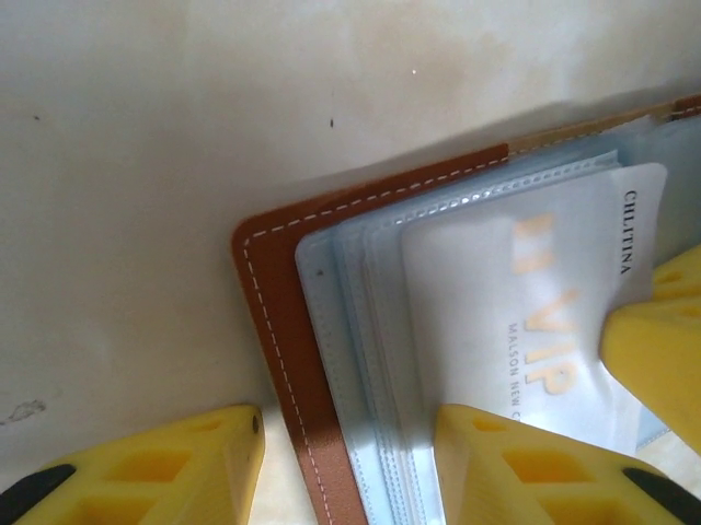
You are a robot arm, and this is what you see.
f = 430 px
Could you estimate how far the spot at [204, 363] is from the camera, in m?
0.083 metres
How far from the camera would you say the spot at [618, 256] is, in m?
0.091 metres
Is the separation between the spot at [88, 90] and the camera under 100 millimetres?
yes
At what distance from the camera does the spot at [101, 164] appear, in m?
0.064 metres
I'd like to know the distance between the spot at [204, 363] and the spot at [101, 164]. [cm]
4.0 centimetres
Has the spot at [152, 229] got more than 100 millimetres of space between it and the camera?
no
